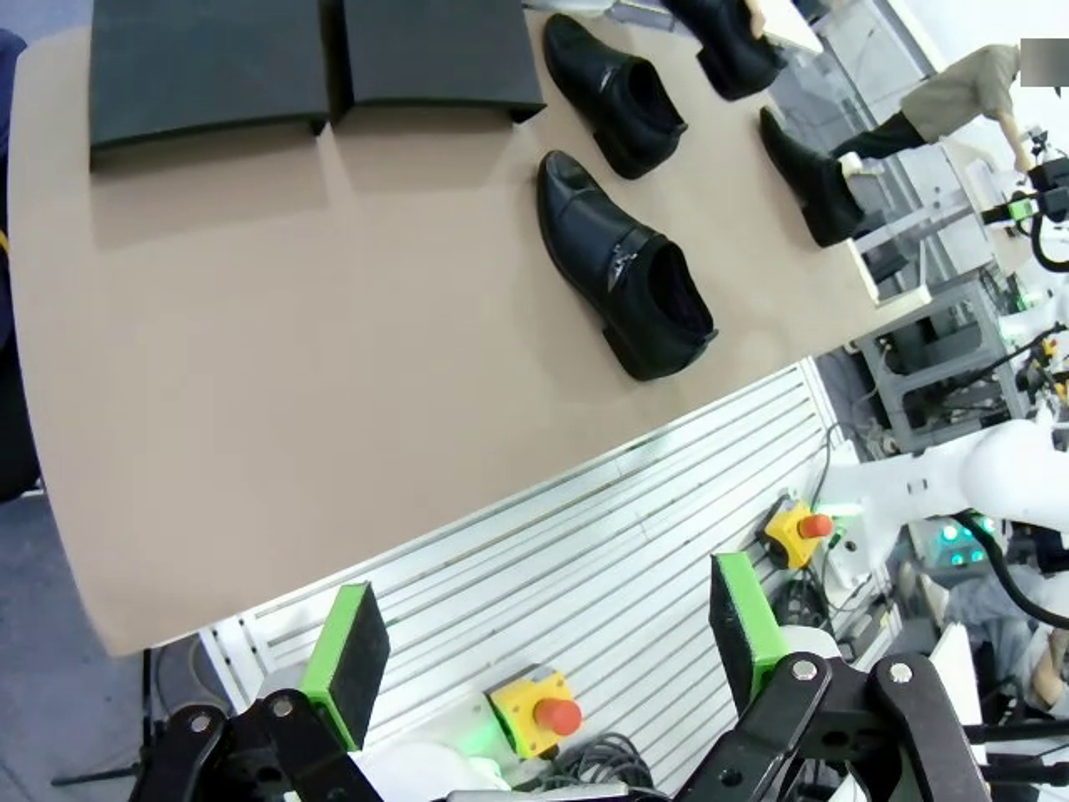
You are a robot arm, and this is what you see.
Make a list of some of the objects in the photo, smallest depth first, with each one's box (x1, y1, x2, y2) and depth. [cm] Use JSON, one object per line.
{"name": "black leather shoe", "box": [536, 150, 717, 381], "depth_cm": 57.7}
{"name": "black leather shoe", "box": [543, 13, 686, 179], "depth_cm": 65.0}
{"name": "black leather shoe", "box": [760, 109, 865, 247], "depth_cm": 88.1}

